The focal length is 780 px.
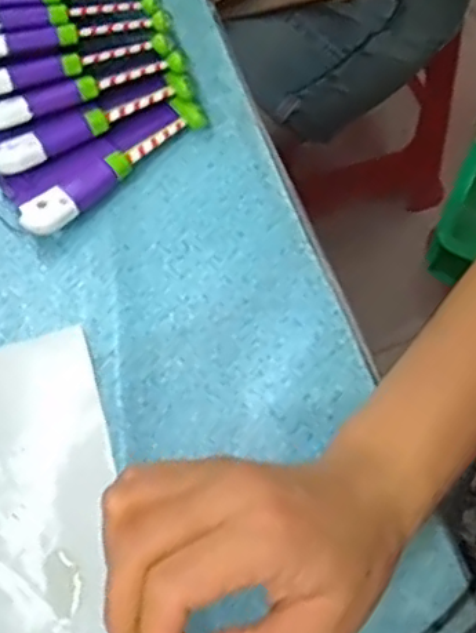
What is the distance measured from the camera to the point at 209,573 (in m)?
0.286

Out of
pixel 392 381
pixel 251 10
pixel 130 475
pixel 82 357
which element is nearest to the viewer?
pixel 130 475

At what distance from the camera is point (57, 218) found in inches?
16.12

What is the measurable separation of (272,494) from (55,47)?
27.5 cm

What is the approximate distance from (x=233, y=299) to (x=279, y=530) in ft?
0.500

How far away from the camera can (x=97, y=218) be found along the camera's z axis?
431 millimetres

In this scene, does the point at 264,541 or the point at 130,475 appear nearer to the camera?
the point at 264,541

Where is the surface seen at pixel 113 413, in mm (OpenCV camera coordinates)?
(-60, 45, 392)

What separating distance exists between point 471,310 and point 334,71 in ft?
1.455

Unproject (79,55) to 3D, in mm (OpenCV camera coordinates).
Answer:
(-91, -149, 429)

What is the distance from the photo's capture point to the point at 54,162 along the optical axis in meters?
0.418

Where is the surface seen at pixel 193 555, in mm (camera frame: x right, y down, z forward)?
(-15, 81, 287)

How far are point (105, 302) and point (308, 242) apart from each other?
0.114 m

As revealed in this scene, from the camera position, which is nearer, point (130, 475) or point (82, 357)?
point (130, 475)

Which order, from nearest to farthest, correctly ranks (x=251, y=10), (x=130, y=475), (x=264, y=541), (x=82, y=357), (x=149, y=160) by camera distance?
(x=264, y=541)
(x=130, y=475)
(x=82, y=357)
(x=149, y=160)
(x=251, y=10)

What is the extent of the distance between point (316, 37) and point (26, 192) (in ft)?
1.355

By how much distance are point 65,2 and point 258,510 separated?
1.024ft

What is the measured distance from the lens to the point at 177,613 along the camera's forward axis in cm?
28.2

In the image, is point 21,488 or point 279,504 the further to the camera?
point 21,488

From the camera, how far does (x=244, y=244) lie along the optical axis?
1.404 feet

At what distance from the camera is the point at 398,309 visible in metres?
1.839

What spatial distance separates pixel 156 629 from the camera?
11.17 inches

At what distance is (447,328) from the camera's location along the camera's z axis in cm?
36.9
